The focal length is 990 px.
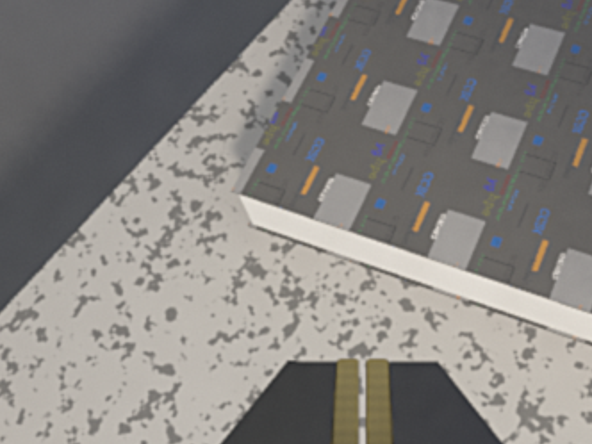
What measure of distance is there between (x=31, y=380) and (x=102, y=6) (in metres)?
0.454

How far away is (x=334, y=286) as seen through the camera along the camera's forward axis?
43.9cm

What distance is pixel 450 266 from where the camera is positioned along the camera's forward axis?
1.319 ft

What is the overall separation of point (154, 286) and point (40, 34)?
39.8cm

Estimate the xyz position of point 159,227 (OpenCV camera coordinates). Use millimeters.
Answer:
(-63, 2, 470)

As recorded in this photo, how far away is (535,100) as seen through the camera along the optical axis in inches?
16.78

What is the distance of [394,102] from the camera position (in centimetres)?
43.9

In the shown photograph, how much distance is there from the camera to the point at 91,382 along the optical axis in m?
0.439

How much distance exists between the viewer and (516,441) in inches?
15.44

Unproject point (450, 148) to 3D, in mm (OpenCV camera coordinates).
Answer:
(67, -32, 423)

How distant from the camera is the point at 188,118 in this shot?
0.497m

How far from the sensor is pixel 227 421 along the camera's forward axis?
419 millimetres
